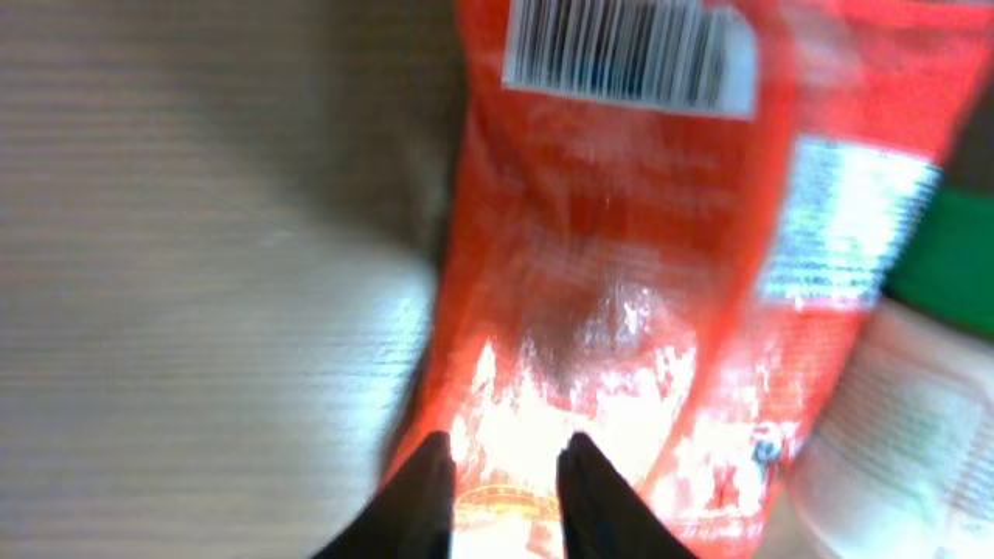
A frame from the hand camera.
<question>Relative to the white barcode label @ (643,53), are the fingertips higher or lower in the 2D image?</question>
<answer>lower</answer>
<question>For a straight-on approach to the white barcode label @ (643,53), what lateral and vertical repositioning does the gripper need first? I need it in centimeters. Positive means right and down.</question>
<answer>[2.6, -6.9]</answer>
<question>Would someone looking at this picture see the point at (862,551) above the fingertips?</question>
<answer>no</answer>
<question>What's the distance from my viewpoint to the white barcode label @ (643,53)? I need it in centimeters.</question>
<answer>9.0</answer>
